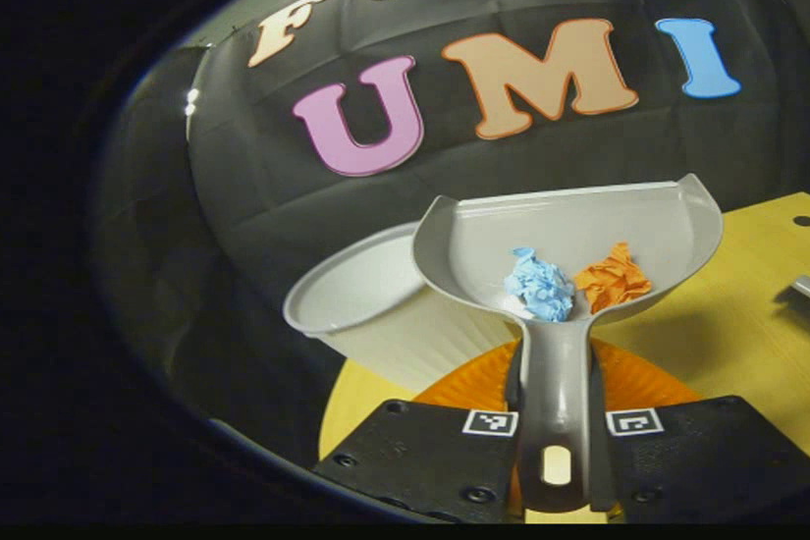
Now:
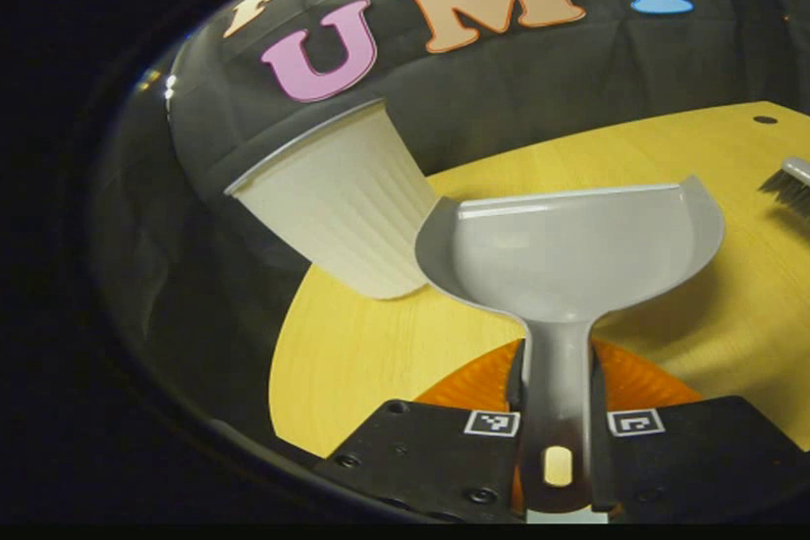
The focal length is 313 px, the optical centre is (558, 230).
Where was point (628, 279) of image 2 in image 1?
hidden
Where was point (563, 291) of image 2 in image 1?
hidden
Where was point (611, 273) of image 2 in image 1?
hidden
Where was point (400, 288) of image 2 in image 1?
hidden
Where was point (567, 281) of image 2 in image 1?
hidden
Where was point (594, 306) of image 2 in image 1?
hidden
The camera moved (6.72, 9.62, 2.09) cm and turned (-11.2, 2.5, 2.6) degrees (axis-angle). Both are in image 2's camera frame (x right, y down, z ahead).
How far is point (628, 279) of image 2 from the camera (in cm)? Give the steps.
Same point in image 1: hidden, so can't triangulate
Depth ≈ 19.1 cm
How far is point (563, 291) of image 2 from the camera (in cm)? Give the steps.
Same point in image 1: hidden, so can't triangulate
Depth ≈ 19.2 cm
